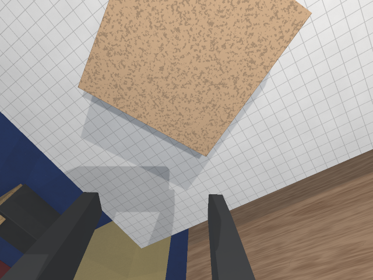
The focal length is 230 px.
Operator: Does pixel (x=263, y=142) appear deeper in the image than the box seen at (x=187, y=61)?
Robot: yes
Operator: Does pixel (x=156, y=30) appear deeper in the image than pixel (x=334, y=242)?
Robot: no
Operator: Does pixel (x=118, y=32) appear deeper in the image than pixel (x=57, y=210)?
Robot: no
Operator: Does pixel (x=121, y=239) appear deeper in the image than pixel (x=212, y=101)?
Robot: yes
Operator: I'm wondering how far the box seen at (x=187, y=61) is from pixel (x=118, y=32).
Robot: about 87mm
